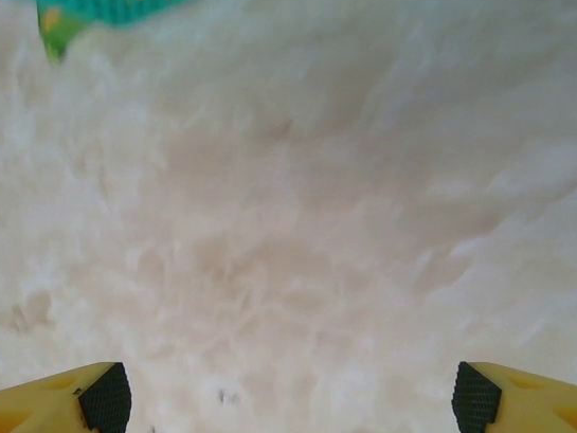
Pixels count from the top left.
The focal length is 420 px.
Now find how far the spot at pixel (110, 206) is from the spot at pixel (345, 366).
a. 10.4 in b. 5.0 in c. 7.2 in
c.
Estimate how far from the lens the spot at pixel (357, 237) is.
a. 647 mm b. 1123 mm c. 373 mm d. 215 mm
d.
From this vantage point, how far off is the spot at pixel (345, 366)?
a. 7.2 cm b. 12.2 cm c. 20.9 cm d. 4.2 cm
c.
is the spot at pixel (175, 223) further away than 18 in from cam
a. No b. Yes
a.
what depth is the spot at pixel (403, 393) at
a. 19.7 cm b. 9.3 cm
a.
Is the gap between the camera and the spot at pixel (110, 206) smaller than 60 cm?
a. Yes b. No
a.
